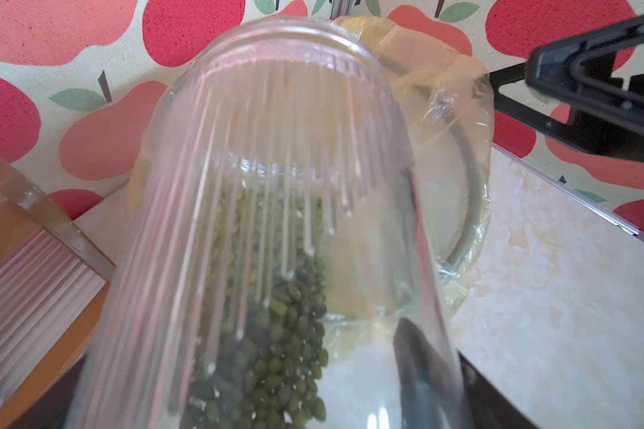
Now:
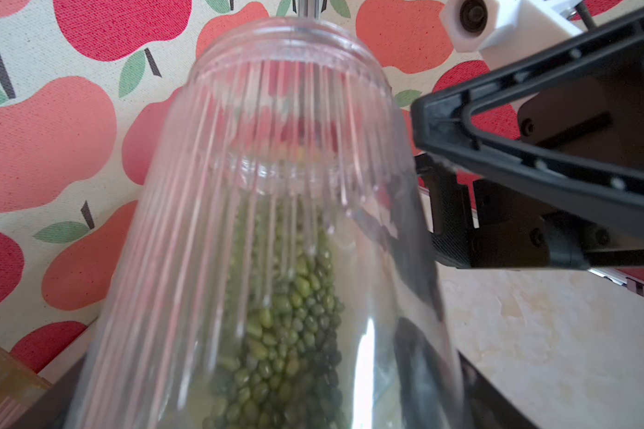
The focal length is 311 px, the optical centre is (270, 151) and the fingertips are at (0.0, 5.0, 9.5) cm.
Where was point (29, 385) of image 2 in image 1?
[60, 220]
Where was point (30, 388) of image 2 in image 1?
[61, 223]
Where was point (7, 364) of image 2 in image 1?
[37, 192]
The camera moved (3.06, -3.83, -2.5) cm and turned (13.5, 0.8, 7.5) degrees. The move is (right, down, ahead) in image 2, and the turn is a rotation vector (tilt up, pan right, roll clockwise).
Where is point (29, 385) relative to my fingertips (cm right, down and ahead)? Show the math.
Same point in image 1: (60, 220)
Lens distortion: small, but non-square pixels can throw off triangulation
Depth by eye ≈ 17.8 cm
Right of the camera ≈ -13.9 cm
Down from the camera ≈ 12.6 cm
From the fingertips = (right, down, depth) − fingertips = (-13.9, 12.6, 17.8) − (0.0, 5.0, 9.5) = (-13.9, 7.6, 8.3) cm
Between the fingers? no
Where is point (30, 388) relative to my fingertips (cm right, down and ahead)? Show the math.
Same point in image 1: (61, 223)
Lens distortion: small, but non-square pixels can throw off triangulation
Depth by eye ≈ 17.8 cm
Right of the camera ≈ -13.8 cm
Down from the camera ≈ 12.7 cm
From the fingertips = (right, down, depth) − fingertips = (-13.8, 12.7, 17.8) − (0.0, 5.0, 9.5) = (-13.8, 7.7, 8.3) cm
Between the fingers? no
